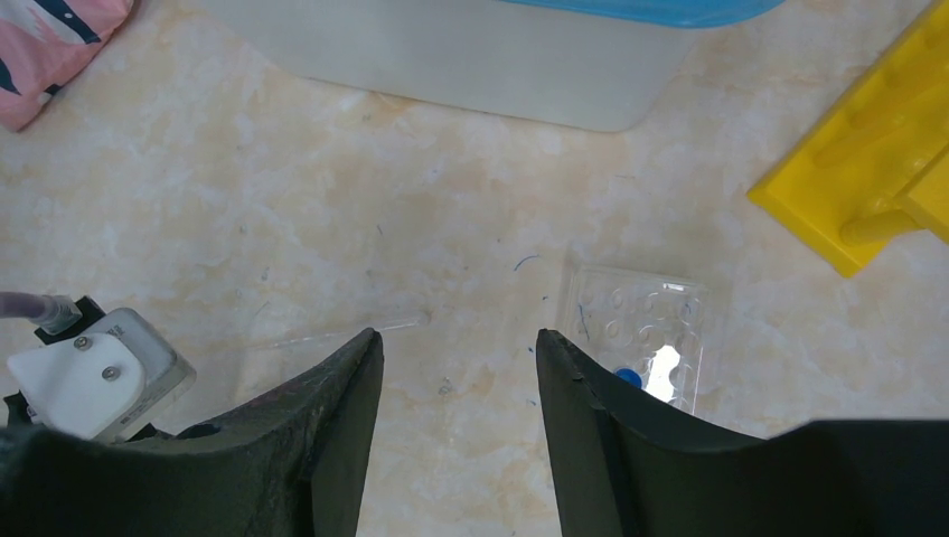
**Question:** Is the gap between the fingertips and the yellow holed rack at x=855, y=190 smaller than 30 inches? Reply YES or NO.
**Answer:** YES.

